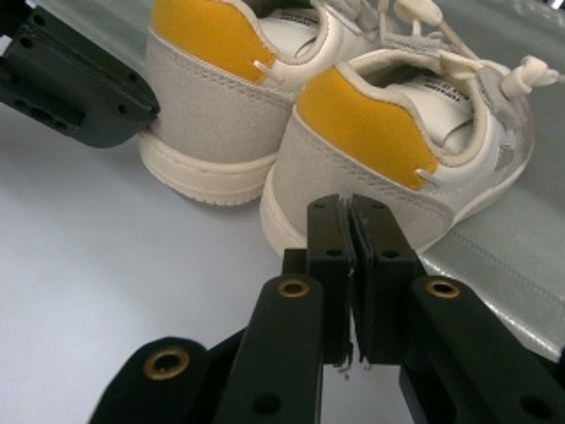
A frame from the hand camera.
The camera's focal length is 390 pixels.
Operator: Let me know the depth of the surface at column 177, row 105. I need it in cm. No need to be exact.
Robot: 10 centimetres
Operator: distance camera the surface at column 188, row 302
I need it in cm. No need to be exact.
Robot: 14 centimetres
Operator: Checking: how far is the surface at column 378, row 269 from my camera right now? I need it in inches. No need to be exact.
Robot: 3 inches
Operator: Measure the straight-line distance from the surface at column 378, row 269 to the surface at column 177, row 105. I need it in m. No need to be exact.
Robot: 0.07 metres
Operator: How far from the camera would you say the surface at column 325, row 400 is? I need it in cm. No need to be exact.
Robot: 13 centimetres
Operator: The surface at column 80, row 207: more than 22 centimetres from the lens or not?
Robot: no
